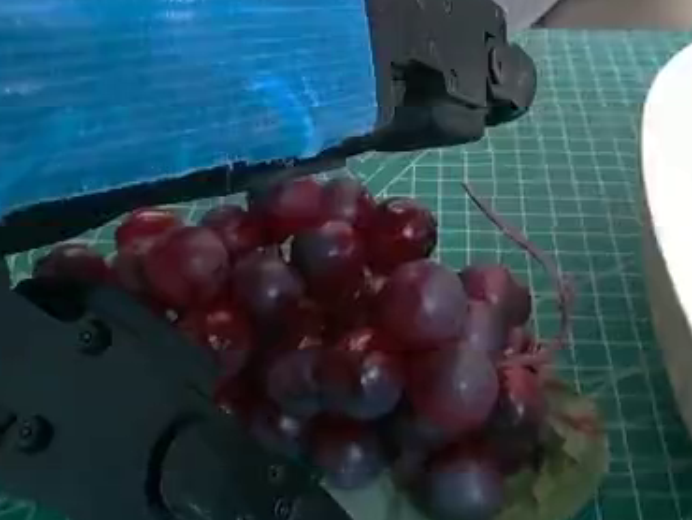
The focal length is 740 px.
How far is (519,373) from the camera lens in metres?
0.17

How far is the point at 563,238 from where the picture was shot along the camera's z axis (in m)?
0.25

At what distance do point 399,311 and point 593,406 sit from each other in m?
0.07

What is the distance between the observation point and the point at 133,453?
0.09m

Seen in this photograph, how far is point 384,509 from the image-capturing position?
17.1cm

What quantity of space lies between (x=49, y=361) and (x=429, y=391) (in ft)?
0.29

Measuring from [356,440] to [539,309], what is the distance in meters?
0.09

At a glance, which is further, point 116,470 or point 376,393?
point 376,393

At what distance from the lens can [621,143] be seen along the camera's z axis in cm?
29.9

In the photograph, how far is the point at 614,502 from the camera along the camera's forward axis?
17.1 cm

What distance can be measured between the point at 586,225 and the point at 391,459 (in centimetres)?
12.9

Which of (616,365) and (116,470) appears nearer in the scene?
(116,470)

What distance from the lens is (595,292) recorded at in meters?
0.23

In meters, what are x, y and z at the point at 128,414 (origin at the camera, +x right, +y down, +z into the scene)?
(-0.026, 0.019, 0.089)

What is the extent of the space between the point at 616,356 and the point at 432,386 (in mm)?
82

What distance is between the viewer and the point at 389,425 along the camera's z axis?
6.45 inches

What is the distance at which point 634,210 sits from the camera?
10.32 inches

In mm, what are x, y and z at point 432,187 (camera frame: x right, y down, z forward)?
(33, -27, 280)

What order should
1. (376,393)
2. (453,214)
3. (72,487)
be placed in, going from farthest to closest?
(453,214), (376,393), (72,487)

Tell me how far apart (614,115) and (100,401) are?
0.28 m

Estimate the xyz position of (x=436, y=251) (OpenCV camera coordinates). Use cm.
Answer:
(3.1, -0.3, 25.1)

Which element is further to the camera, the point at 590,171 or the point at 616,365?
the point at 590,171

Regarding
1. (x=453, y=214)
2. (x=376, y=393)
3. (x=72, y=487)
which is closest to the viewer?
(x=72, y=487)
